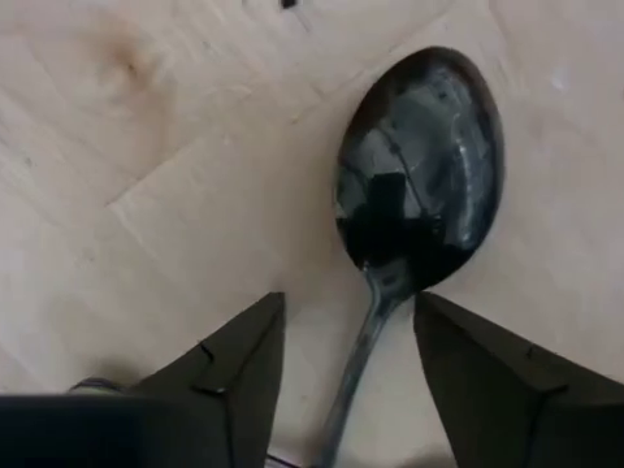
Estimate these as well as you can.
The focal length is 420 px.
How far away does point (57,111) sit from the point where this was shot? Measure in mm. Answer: Its depth is about 93 millimeters.
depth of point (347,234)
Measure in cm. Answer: Close to 9.5 centimeters.
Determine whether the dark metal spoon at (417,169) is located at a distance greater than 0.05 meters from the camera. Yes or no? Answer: Yes.
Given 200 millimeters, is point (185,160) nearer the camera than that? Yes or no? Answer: Yes.
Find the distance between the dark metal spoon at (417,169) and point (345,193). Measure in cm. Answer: It's about 1.6 centimeters.
